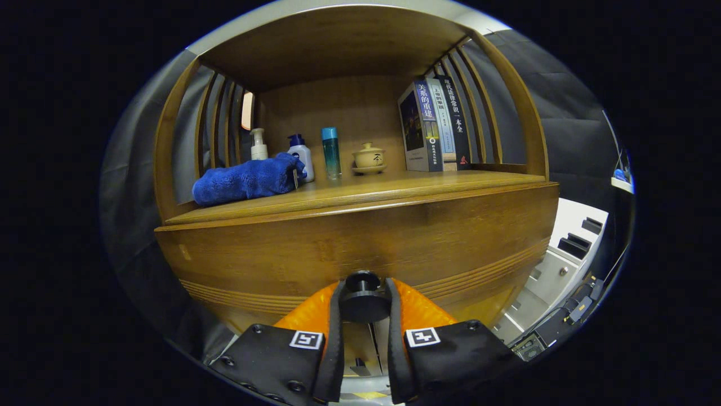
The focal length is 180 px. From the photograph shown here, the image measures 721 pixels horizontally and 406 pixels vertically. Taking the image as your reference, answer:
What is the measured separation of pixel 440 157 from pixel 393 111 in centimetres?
25.1

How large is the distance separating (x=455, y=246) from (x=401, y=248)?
0.174ft

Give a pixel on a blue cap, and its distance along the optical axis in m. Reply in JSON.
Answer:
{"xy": [296, 140], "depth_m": 0.402}

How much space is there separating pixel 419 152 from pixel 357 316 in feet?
1.28

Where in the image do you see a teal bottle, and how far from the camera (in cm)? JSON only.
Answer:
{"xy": [331, 152], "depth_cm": 41.6}

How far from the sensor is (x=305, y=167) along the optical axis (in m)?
0.42

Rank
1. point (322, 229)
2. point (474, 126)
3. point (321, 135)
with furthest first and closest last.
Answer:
1. point (321, 135)
2. point (474, 126)
3. point (322, 229)

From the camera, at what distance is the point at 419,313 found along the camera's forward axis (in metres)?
0.09

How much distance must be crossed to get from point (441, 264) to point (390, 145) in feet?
1.42

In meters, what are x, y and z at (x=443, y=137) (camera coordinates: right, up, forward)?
(0.159, 0.175, 0.333)

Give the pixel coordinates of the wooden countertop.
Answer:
[450, 183]

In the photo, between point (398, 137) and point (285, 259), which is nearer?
point (285, 259)

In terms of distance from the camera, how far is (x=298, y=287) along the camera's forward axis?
14.7cm

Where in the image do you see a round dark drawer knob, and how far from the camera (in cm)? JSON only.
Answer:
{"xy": [363, 296], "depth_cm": 11.0}

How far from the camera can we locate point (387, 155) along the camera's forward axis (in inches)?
19.74

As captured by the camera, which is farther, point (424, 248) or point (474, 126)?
point (474, 126)

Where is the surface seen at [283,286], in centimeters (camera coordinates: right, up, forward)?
(-7.7, -8.0, 14.5)

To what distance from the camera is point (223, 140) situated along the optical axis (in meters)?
0.28

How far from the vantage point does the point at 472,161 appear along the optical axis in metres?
0.35

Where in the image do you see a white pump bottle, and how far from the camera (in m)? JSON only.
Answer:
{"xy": [258, 145], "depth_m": 0.385}

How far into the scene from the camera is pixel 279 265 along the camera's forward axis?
140 mm

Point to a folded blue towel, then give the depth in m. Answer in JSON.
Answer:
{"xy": [248, 179], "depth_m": 0.208}

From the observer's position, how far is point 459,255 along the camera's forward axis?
0.15 meters
